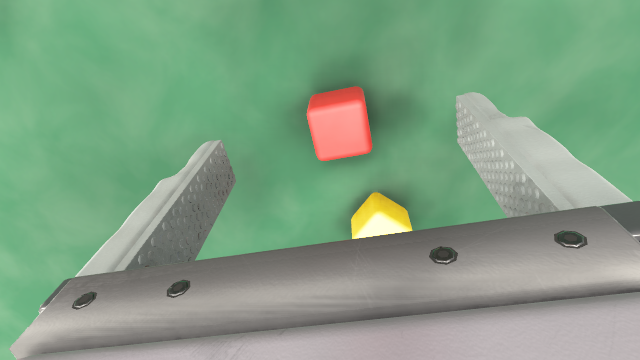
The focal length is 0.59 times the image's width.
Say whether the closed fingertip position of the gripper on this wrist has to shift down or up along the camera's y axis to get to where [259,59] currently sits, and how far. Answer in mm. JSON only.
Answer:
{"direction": "up", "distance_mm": 46}

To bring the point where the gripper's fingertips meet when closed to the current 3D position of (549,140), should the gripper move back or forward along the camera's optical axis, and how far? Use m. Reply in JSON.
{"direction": "back", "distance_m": 0.069}

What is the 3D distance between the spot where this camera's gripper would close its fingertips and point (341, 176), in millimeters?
57

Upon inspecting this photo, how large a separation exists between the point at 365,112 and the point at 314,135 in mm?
28

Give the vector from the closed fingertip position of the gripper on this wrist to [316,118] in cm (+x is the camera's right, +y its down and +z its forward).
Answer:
(-1.0, -1.2, 0.5)

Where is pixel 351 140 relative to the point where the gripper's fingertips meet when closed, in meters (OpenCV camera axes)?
(0.007, -0.001, 0.010)

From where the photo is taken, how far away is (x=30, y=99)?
22.4cm

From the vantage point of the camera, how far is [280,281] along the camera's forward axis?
70mm

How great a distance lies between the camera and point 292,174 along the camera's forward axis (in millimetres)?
240

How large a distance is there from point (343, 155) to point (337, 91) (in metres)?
0.036

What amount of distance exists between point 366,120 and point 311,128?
2.8cm

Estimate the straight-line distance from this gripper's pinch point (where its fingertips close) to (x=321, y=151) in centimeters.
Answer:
1.6

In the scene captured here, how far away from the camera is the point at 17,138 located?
237 millimetres

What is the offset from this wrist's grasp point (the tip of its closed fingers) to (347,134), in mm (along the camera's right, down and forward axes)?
(5, -4, 8)

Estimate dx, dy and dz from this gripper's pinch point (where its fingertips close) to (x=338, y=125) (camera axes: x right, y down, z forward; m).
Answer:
(0.000, -0.009, 0.006)

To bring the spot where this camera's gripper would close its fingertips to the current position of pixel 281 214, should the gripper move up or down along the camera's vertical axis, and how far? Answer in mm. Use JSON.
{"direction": "down", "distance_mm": 42}

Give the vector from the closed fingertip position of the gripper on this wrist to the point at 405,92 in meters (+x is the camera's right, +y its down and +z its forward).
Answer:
(0.038, -0.030, 0.027)

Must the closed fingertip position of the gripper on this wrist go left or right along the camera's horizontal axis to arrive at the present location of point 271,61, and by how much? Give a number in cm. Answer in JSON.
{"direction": "left", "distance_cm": 3.5}

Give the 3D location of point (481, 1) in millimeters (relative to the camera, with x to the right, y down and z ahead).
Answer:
(79, -88, 188)

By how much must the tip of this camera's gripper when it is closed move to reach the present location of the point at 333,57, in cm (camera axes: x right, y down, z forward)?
(-0.2, -4.7, 2.0)
